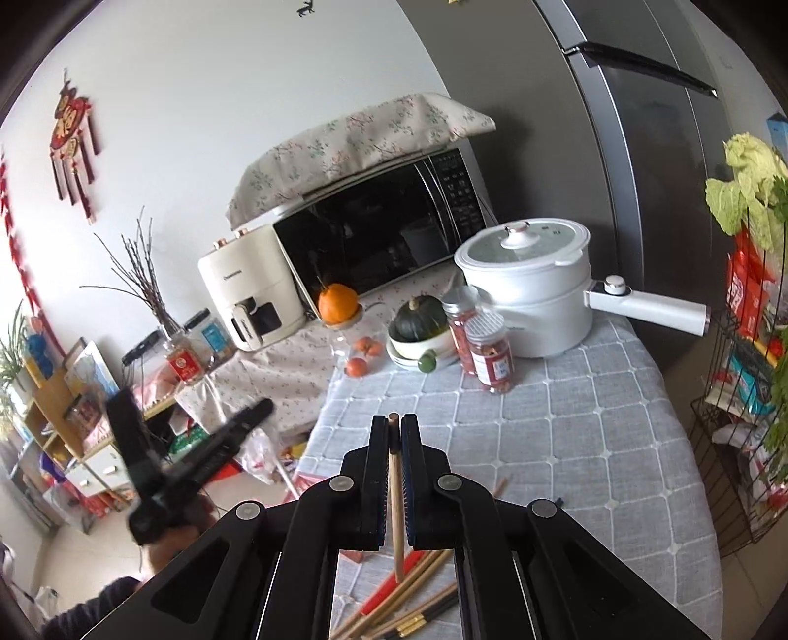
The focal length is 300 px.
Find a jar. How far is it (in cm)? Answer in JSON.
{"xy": [485, 332], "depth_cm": 39.7}
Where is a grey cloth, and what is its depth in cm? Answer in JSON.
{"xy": [586, 430], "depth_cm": 33.0}
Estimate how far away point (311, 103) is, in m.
0.684
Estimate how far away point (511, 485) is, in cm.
32.1
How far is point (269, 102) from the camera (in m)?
0.651
